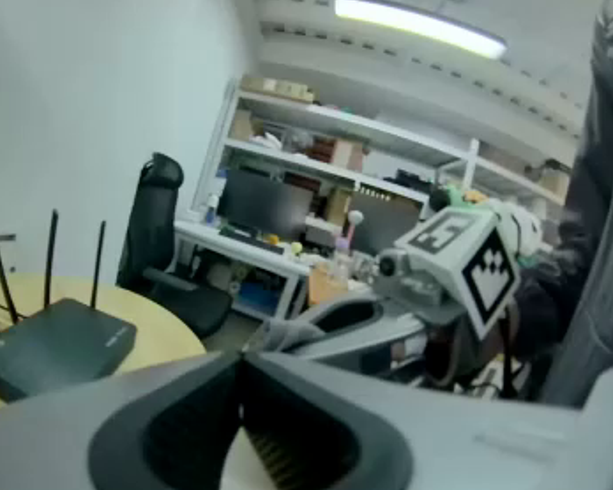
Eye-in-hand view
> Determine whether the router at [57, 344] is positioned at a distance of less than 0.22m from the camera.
Nope.
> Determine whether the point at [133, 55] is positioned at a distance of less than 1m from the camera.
Yep.
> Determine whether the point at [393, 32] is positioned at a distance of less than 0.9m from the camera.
Nope.
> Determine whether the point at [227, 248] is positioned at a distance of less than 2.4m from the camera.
Yep.
